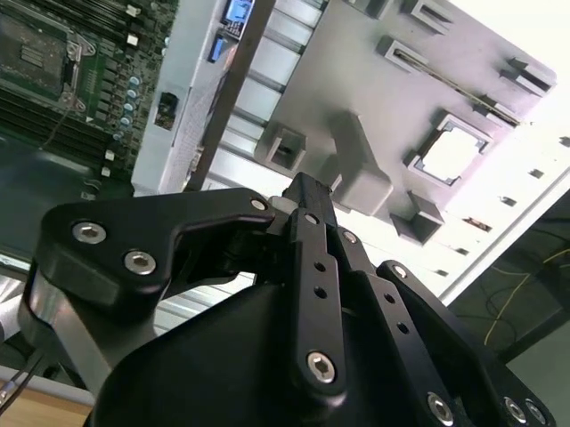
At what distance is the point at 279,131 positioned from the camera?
0.341 m

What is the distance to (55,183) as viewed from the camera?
335mm

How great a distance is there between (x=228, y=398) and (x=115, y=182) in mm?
364

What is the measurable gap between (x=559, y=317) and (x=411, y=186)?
1.750m

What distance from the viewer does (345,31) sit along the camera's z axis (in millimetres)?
307

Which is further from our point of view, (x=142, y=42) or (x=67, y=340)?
(x=142, y=42)

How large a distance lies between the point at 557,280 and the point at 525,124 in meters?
1.407

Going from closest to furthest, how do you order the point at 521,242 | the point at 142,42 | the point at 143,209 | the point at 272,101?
the point at 143,209 → the point at 142,42 → the point at 272,101 → the point at 521,242

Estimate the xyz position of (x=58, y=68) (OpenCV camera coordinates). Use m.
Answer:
(-0.205, -0.130, 0.317)

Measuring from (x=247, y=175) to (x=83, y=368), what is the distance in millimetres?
332

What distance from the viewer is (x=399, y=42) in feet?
1.015

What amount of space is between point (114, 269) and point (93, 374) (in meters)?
0.019

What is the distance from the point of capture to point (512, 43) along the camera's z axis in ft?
1.009

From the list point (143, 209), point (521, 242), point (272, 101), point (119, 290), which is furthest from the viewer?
point (521, 242)

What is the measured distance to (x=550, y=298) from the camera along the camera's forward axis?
1.571 m

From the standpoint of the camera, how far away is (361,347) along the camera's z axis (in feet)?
0.268

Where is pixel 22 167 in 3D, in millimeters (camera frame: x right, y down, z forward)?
(-249, -42, 332)

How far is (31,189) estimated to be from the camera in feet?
1.037

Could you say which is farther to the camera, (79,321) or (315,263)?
(315,263)

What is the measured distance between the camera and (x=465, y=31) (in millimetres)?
303

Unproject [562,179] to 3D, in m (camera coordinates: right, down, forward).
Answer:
(0.302, -0.035, 0.378)

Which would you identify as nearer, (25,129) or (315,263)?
(315,263)

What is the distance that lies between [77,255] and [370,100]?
1.048ft
